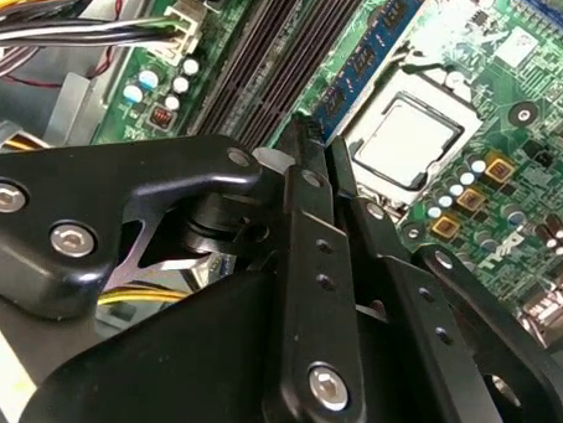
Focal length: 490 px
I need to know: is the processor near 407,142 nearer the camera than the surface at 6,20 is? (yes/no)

no

